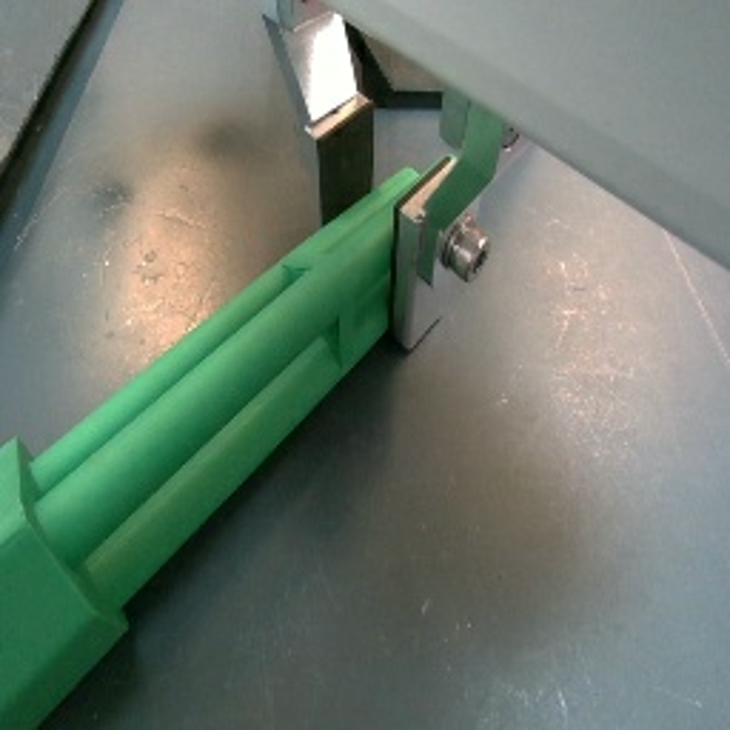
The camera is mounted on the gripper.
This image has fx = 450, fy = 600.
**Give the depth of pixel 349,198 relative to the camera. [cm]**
14.3 cm or so.

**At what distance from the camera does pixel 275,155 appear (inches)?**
Roughly 7.3 in from the viewpoint.

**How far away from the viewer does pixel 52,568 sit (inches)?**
The depth is 3.2 in.

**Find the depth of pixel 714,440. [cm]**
It's 13.0 cm away.

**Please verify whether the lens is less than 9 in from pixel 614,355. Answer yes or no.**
yes

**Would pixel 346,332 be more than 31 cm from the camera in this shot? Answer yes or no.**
no

